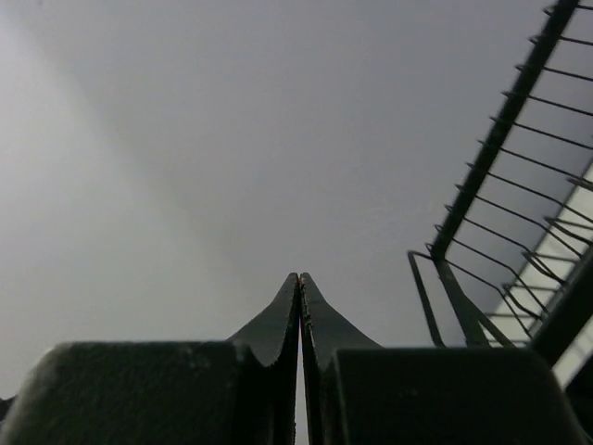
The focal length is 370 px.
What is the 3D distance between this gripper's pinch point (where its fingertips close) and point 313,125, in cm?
34.1

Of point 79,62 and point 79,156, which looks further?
point 79,156

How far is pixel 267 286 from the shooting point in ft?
1.798

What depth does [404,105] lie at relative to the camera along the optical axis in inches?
17.09

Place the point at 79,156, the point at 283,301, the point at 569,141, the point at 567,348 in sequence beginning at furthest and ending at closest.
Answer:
the point at 79,156 > the point at 569,141 > the point at 567,348 > the point at 283,301

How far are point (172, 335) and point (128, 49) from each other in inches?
16.76

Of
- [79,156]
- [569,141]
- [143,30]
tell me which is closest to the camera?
[569,141]

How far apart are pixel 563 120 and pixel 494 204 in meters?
0.118

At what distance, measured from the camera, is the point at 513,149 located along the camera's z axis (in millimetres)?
432

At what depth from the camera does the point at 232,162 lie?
489 mm

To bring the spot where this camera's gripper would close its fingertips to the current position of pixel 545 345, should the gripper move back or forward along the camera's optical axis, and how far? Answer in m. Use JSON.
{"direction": "forward", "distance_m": 0.031}

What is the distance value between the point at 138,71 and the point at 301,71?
0.687 feet

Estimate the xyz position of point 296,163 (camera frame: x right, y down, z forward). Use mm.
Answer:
(-10, -85, 478)

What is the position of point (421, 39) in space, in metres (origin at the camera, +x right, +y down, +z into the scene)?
(0.132, -0.213, 0.407)

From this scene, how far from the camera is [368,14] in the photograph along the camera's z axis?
0.405 m

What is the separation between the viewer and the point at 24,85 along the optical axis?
47.8cm

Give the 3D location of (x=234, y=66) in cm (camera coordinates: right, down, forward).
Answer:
(-8.5, -19.9, 44.4)

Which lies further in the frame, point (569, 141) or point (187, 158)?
point (187, 158)

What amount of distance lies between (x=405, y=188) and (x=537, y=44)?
0.206m

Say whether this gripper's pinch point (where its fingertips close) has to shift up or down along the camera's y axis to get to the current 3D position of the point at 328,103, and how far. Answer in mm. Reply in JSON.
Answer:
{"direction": "up", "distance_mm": 171}

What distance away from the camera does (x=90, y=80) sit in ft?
1.536

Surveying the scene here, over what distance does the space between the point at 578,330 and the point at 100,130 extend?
547mm

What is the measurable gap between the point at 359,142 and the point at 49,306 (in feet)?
1.849

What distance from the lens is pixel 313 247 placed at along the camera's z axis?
51.6cm

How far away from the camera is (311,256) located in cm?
52.1

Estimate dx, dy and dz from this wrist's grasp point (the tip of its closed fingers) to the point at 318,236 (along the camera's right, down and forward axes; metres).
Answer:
(0.021, -0.006, 0.360)
